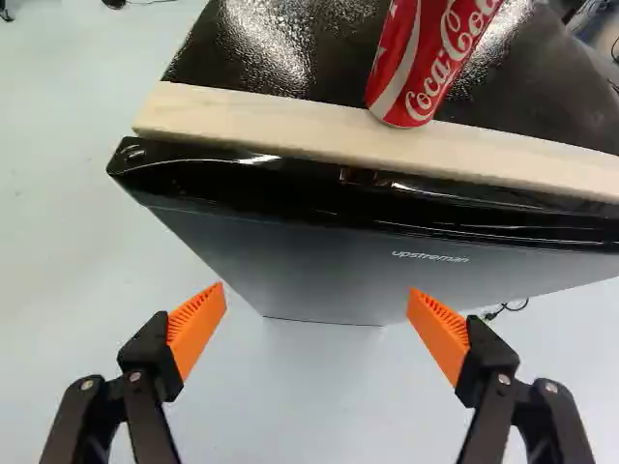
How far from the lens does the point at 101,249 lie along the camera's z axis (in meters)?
0.871

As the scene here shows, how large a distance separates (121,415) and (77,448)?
34 millimetres

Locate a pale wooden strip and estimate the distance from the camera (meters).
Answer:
(289, 127), 0.168 meters

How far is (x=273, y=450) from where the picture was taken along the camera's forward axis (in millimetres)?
699

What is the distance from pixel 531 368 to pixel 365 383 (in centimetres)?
69.2

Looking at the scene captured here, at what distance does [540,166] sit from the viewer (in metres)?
0.180

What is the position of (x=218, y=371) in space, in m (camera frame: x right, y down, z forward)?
(-0.338, 0.428, 0.764)

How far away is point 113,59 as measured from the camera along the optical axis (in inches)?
51.99

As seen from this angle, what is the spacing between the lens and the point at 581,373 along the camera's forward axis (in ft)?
3.003

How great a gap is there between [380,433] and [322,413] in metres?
0.202

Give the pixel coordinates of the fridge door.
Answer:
(319, 250)

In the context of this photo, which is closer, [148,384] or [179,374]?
[148,384]

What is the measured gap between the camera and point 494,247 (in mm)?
184

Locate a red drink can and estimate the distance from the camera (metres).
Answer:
[427, 63], 0.139 metres

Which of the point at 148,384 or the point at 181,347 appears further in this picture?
the point at 181,347

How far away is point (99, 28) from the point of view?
4.705 feet

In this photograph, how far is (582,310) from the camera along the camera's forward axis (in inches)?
40.58

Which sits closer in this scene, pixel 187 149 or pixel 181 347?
pixel 181 347

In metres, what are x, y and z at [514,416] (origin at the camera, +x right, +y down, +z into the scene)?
(0.088, 0.079, 0.102)

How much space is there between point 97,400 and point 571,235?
307 mm
